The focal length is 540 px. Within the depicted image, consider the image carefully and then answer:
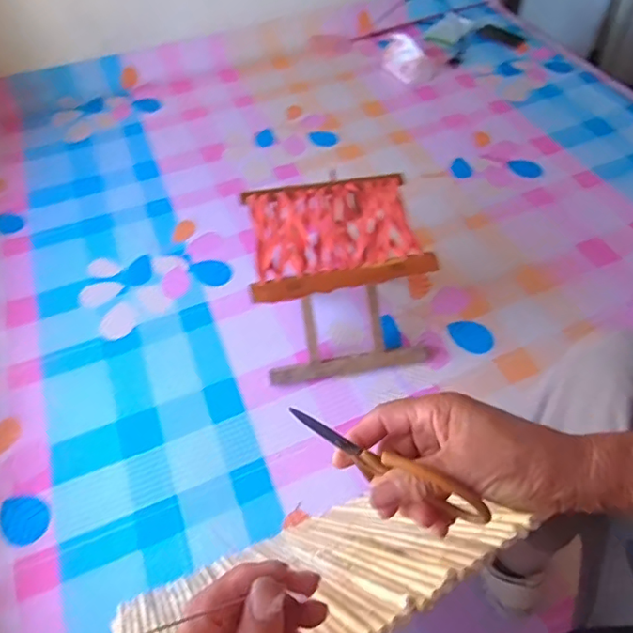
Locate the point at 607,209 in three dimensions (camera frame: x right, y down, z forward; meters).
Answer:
(0.625, -0.230, 1.130)

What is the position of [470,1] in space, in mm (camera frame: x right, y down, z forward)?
(476, -972, 1599)

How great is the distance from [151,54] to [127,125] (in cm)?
31.2

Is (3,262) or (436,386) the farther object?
(3,262)

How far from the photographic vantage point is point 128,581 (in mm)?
800

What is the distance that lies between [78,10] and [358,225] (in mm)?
1132

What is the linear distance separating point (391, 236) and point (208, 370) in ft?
1.350

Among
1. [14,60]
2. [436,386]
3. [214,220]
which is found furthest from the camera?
[14,60]

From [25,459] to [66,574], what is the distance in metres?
0.209

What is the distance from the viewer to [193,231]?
1.204 m

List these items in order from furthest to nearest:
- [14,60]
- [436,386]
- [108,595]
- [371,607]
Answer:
[14,60] > [436,386] > [108,595] > [371,607]

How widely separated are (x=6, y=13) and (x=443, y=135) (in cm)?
114.2

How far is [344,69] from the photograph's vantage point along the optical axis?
5.073 ft

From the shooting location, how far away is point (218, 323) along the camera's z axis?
104.5 centimetres

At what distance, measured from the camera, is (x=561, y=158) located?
4.164ft

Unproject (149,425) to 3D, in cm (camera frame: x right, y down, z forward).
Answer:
(-28.0, 18.2, 94.1)

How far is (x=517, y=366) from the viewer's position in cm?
97.5

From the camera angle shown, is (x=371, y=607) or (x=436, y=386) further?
(x=436, y=386)

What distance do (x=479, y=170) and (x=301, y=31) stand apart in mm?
897

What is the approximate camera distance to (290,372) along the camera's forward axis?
957mm

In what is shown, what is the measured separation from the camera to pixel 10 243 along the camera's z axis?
46.64 inches

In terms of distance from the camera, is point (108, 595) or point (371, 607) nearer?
point (371, 607)

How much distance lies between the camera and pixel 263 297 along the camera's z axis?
0.785 m
